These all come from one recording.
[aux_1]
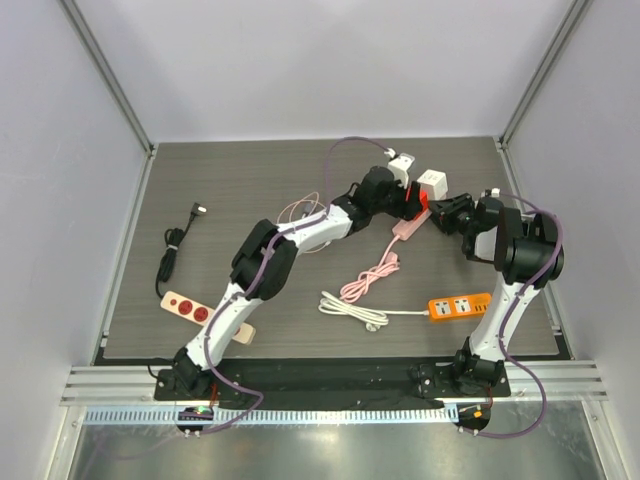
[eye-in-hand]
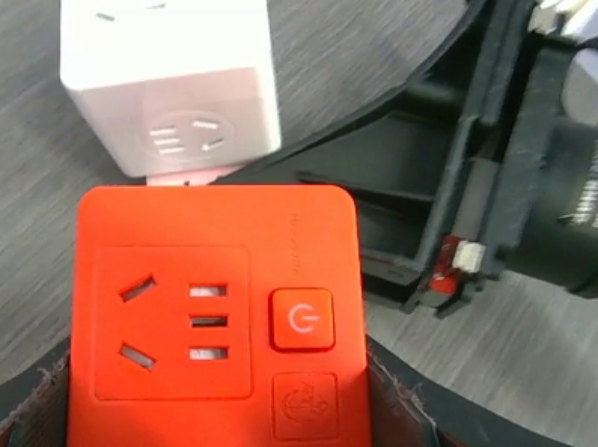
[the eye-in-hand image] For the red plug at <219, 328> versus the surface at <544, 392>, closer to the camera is the red plug at <219, 328>.
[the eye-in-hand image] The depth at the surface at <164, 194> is 12.6 centimeters.
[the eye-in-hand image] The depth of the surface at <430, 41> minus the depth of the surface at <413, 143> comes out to 13.2 centimeters.
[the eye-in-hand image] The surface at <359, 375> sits 11.8 centimeters from the camera.
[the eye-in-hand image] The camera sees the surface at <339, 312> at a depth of 12.2 centimeters.
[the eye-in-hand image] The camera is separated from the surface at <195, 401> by 11.1 centimeters.
